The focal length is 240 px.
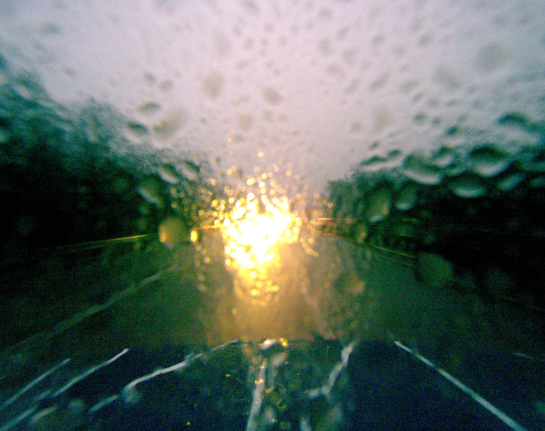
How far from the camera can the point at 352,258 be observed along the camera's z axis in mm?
9696

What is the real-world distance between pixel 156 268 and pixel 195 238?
486 inches

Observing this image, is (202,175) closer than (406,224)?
No

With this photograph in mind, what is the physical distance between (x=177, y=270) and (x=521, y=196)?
39640 mm

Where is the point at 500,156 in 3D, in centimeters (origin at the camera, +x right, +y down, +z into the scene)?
(3975, -1036, 4294)

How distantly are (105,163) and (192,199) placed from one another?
37420mm

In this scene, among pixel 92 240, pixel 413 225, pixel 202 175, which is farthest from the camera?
pixel 202 175

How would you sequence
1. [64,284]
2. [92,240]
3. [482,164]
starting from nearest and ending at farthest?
[64,284], [92,240], [482,164]

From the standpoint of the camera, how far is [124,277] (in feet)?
24.3

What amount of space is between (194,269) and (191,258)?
2.34 meters

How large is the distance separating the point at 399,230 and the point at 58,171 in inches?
1830

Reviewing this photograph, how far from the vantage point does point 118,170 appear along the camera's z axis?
3689cm

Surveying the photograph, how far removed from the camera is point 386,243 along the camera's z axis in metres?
13.0

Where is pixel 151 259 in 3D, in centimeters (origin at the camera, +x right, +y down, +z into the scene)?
(-525, 191, 1052)

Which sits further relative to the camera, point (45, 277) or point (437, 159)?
point (437, 159)

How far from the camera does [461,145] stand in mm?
46341

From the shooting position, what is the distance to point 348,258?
9.64 metres

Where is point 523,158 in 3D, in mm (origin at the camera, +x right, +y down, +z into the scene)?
(36476, -8277, 35812)

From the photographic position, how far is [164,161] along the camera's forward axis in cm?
5733

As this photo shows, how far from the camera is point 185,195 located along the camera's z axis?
243 ft

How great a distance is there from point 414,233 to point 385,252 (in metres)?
1.99

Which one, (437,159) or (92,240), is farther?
(437,159)

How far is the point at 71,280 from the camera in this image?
7273 millimetres
